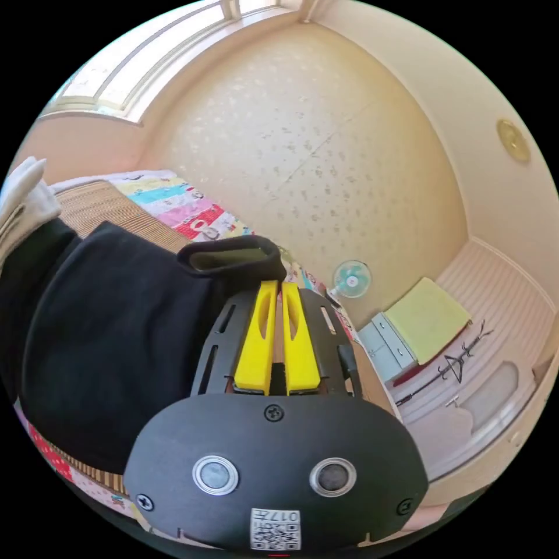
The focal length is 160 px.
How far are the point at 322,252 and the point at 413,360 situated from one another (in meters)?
1.771

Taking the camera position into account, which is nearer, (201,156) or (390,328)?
(201,156)

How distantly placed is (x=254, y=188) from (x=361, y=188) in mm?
1069

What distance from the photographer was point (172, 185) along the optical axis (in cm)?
99.6

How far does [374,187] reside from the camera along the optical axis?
4.515 ft

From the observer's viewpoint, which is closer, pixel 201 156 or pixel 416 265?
pixel 201 156

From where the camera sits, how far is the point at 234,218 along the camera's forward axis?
4.736 ft

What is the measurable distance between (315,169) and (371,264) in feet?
4.167

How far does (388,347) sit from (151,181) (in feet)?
10.161

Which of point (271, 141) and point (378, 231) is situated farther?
point (378, 231)

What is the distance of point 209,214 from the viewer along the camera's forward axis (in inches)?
43.30

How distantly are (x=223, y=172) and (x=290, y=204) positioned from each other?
2.294 ft

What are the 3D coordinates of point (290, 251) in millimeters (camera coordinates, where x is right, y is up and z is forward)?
(102, 345, 1691)

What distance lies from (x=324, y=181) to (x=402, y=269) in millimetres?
1590

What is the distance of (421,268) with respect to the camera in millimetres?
1946

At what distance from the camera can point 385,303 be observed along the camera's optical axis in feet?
7.353

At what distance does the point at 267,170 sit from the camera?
1280 millimetres

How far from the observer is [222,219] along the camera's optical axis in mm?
1202

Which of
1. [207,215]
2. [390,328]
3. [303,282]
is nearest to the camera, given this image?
[207,215]

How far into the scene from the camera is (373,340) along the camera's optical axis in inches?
84.06

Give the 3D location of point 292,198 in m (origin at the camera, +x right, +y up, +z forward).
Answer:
(0.103, 0.815, 1.423)

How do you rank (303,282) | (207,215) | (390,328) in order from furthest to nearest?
(390,328)
(303,282)
(207,215)

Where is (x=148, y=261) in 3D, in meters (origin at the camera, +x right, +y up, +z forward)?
(-0.206, 0.037, 0.205)
